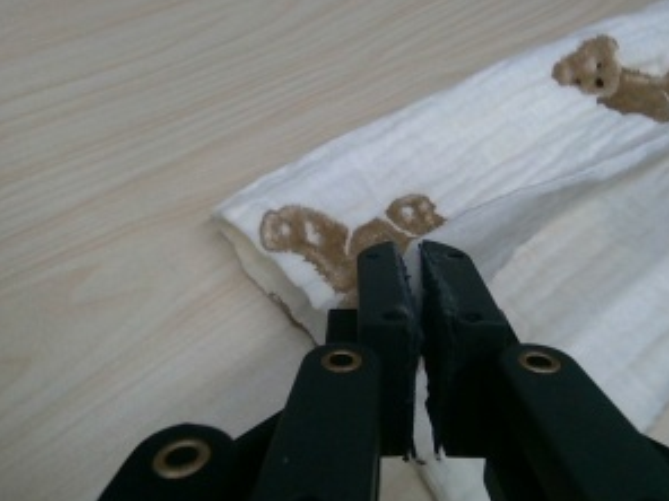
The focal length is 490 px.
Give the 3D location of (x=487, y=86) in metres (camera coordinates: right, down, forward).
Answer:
(0.075, -0.080, 0.236)

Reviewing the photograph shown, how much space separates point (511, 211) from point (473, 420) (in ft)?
0.387

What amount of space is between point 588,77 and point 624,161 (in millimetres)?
62

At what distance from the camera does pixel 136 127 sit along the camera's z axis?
0.228 metres

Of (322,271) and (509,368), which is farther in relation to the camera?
(322,271)

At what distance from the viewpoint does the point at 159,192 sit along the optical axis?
20.6cm

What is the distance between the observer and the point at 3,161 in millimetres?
215

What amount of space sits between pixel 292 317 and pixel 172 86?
142mm

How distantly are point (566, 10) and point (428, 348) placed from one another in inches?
11.49

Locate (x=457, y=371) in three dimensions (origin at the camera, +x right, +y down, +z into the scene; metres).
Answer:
(0.020, 0.020, 0.078)

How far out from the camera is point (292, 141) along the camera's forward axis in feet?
0.736

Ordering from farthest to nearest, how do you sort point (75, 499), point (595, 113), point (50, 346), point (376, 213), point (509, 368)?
point (595, 113)
point (376, 213)
point (50, 346)
point (75, 499)
point (509, 368)

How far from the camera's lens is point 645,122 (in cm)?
22.7

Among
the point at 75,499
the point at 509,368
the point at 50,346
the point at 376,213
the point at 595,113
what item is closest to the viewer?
the point at 509,368

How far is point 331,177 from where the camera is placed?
203 millimetres

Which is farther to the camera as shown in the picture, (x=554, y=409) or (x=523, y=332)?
(x=523, y=332)

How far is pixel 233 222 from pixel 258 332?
43 mm

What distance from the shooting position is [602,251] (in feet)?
0.620

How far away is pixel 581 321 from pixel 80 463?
6.66 inches

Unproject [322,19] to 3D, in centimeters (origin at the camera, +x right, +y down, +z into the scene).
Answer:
(-0.7, -13.3, 28.3)

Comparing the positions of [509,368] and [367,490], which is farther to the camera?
[509,368]

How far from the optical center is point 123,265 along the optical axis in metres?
0.186

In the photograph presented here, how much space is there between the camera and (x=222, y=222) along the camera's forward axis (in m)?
0.190
